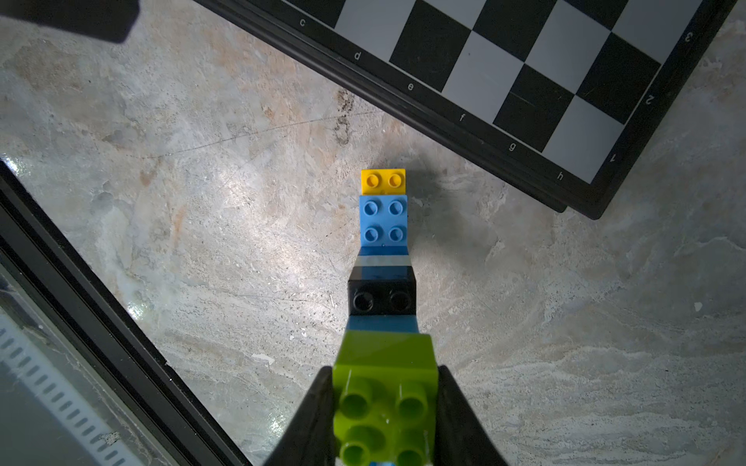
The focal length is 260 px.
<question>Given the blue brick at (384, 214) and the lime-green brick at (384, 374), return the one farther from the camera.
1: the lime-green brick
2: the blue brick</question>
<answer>2</answer>
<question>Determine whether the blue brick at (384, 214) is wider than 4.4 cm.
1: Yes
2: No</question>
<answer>2</answer>
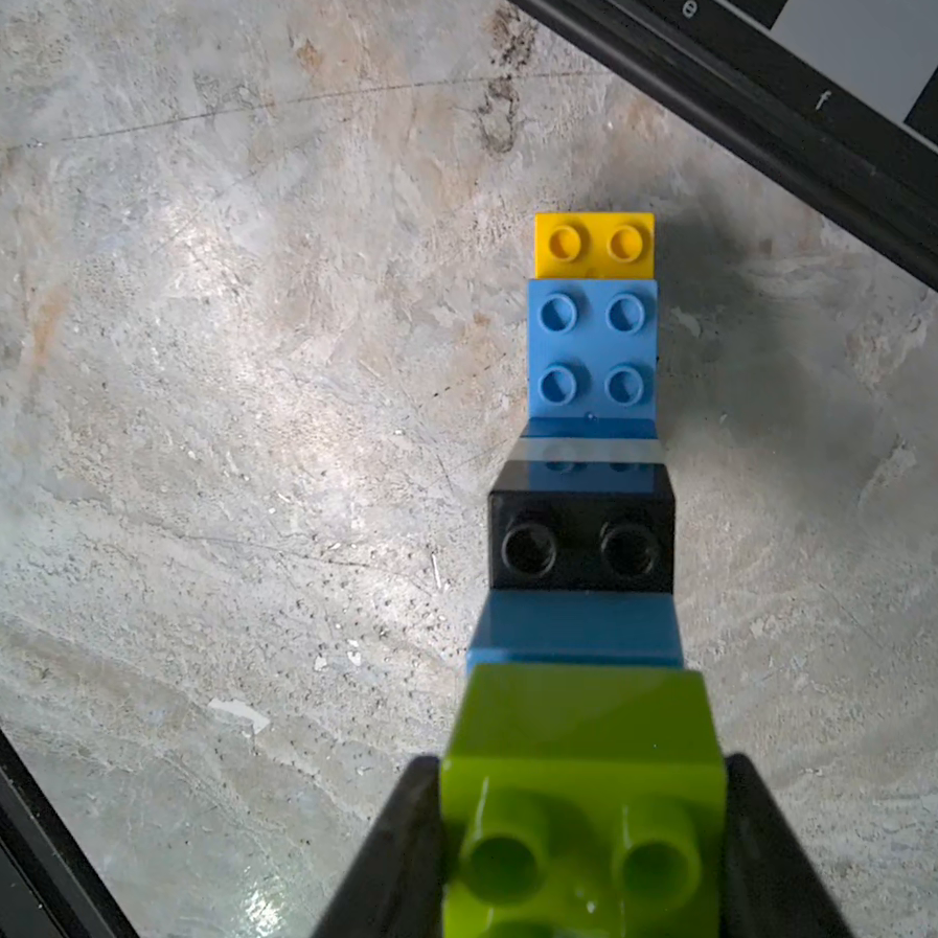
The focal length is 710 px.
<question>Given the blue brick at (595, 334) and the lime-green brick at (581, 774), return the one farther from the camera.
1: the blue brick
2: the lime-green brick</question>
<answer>1</answer>
